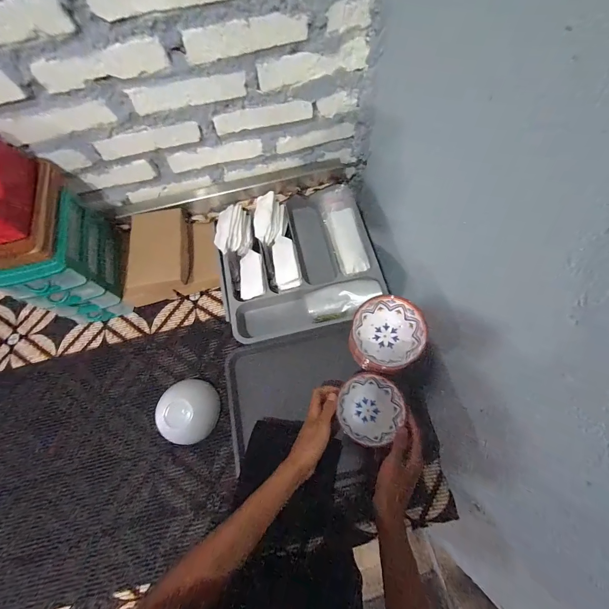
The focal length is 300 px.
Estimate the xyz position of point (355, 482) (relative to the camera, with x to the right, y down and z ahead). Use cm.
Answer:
(9.1, 32.0, 53.5)

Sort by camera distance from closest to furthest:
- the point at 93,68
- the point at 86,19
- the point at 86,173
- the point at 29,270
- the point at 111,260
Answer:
1. the point at 86,19
2. the point at 93,68
3. the point at 29,270
4. the point at 86,173
5. the point at 111,260

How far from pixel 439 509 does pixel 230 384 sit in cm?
43.6

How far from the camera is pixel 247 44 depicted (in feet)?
1.541

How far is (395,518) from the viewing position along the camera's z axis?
443 mm

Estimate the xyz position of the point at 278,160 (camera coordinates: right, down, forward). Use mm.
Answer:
(-60, -326, 677)

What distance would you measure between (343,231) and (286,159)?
0.215 meters

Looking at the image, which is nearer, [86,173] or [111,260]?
[86,173]

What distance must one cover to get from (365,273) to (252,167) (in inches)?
13.80

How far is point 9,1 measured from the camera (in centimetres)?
37.6

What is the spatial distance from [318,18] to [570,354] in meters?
0.571

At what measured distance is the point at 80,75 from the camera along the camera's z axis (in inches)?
18.07

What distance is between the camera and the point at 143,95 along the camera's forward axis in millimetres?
502

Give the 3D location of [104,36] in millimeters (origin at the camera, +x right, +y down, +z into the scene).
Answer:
(-284, -380, 424)

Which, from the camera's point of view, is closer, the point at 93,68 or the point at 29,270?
the point at 93,68

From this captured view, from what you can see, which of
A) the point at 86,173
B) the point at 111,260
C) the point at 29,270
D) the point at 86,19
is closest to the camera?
the point at 86,19

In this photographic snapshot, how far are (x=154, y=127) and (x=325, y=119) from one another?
332 millimetres

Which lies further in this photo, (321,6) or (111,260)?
(111,260)

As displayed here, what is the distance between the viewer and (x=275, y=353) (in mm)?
647

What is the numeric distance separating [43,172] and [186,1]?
0.378 metres

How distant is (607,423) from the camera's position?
0.923 feet

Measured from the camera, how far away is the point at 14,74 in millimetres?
440

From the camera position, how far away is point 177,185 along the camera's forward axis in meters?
0.673
